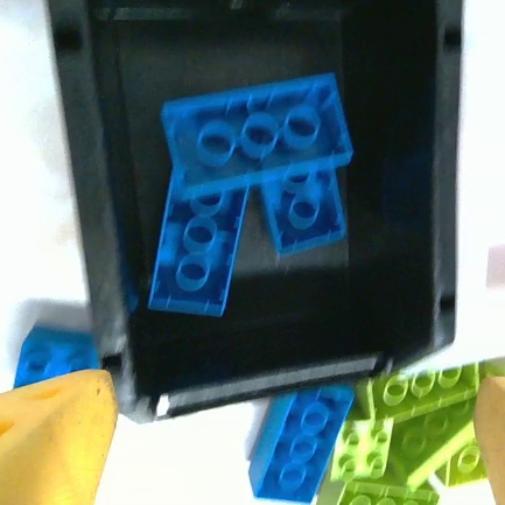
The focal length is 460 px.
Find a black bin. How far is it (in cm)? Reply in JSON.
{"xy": [79, 179], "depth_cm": 12.5}
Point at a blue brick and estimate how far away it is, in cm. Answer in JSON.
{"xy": [301, 441], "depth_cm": 22.6}
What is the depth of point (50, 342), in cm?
19.2
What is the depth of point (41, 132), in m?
0.186
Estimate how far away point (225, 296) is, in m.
0.193
